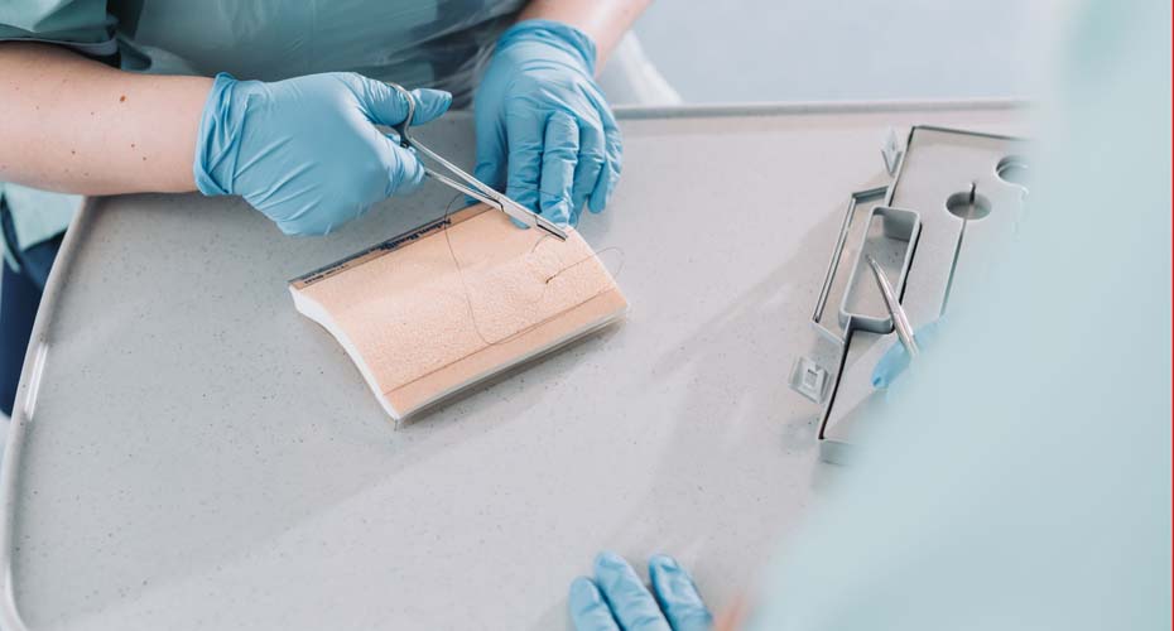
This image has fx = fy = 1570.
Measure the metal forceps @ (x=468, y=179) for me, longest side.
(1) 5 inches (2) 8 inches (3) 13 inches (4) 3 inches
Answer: (1) 5 inches
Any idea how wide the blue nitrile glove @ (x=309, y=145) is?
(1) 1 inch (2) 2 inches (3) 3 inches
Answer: (3) 3 inches
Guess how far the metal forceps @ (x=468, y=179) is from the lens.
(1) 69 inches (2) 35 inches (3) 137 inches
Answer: (2) 35 inches
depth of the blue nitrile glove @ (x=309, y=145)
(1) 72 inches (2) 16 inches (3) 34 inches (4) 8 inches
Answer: (3) 34 inches
